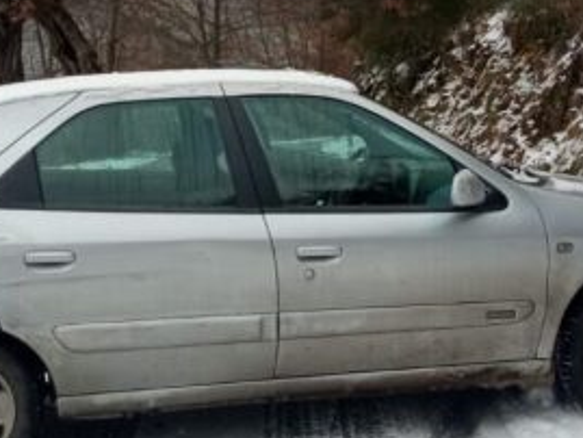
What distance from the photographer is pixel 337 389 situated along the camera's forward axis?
500 cm

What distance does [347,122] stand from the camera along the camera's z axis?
5.02m

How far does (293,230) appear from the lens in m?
4.81

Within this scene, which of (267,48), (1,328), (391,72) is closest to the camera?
(1,328)

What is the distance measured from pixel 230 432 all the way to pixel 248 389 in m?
0.55

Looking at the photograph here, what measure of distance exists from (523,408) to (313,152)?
64.5 inches

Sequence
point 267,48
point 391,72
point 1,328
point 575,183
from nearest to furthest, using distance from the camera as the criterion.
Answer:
point 1,328, point 575,183, point 391,72, point 267,48

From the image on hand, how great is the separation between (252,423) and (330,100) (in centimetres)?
160

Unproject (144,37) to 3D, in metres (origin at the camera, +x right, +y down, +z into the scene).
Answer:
(-2.78, -3.41, 21.95)

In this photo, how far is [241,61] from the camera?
26948 millimetres

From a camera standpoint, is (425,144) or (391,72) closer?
(425,144)

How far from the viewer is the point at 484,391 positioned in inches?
226

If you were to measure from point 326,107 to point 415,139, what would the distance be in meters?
0.41

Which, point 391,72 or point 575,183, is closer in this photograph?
point 575,183

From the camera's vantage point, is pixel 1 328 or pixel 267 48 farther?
pixel 267 48

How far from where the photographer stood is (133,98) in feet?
16.2

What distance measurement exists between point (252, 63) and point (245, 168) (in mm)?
22181

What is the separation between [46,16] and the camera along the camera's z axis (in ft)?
48.9

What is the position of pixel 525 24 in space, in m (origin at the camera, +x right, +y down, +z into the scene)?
(2.34, -1.93, 11.42)

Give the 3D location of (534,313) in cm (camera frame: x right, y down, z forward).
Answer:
(108, 42, 504)

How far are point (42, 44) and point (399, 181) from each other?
551 inches

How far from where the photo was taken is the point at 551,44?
10879mm

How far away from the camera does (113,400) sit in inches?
190
